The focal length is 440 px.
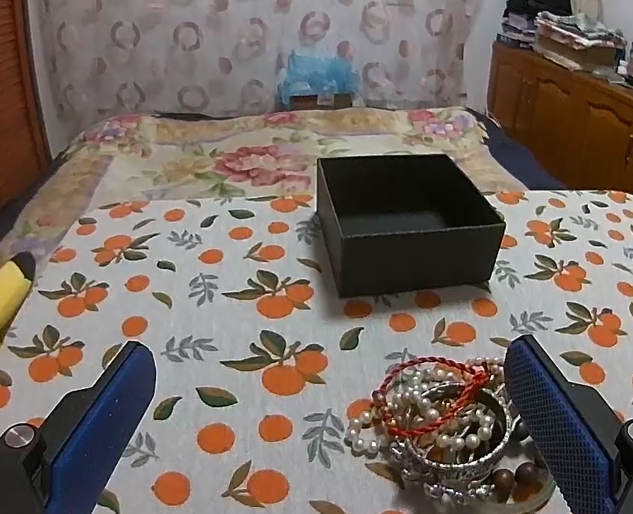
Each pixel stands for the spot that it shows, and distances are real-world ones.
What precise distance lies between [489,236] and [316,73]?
6.328 feet

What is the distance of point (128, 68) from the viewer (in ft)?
6.19

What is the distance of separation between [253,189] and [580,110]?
140.2cm

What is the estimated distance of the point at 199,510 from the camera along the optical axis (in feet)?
0.64

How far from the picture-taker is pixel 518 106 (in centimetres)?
196.9

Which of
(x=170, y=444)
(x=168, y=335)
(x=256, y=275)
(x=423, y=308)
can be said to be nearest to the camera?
(x=170, y=444)

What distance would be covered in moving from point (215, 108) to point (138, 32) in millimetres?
573

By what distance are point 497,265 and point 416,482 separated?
8.50 inches

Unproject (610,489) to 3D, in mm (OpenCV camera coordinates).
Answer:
(51, 43, 56)

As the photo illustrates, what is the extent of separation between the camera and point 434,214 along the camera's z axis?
1.369ft

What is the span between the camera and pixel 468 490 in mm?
187

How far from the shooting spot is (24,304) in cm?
30.5

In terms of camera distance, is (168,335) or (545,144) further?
(545,144)

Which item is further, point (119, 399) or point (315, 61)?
point (315, 61)

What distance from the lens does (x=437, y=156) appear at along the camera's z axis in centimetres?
40.1

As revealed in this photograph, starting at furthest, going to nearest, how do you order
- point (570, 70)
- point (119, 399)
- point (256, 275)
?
1. point (570, 70)
2. point (256, 275)
3. point (119, 399)

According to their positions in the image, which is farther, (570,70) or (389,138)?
(570,70)

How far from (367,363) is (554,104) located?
1882mm

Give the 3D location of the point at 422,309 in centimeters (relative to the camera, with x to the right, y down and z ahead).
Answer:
(7.8, 4.0, 31.5)

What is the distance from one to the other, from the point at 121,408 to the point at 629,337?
1.144ft

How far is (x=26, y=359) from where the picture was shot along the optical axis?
262mm

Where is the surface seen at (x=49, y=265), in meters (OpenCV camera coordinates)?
(-0.247, 0.013, 0.348)

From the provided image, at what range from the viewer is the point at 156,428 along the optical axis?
232 millimetres
